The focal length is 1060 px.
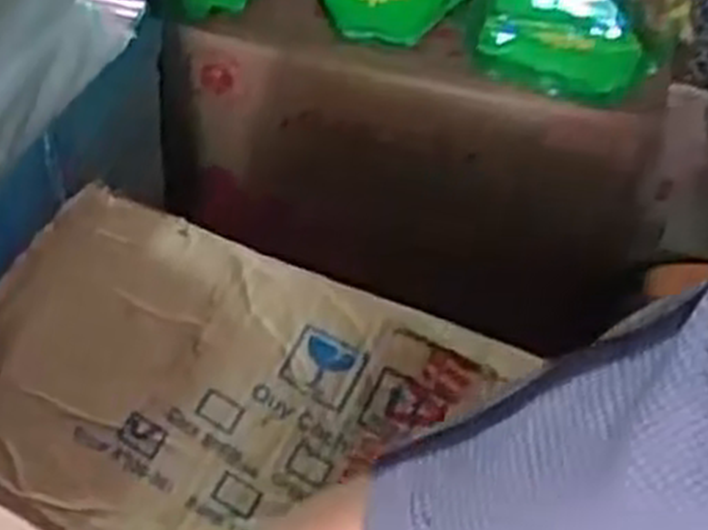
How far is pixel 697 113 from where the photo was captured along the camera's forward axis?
921 mm

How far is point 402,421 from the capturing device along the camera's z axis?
0.507 meters

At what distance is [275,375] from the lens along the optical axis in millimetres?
498

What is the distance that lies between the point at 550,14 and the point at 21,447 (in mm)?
477

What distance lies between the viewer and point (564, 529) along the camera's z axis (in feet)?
0.937

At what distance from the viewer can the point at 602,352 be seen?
0.996ft

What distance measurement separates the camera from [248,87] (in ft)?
2.590

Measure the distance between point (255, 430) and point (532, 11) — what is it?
0.393 m

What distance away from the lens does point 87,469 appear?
1.406ft

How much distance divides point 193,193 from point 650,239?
0.362 m

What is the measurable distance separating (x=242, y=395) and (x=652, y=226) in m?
0.500

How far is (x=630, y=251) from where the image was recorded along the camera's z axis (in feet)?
3.015

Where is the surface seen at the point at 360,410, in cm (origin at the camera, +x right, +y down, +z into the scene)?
(0.1, 6.8, 50.4)

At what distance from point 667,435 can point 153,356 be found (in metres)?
0.266

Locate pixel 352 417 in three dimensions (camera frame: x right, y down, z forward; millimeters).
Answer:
(-3, 71, 501)

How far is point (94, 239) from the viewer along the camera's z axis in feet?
1.713

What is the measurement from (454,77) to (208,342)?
33.7cm

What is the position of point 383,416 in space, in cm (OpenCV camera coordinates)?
(1.2, 7.1, 50.7)
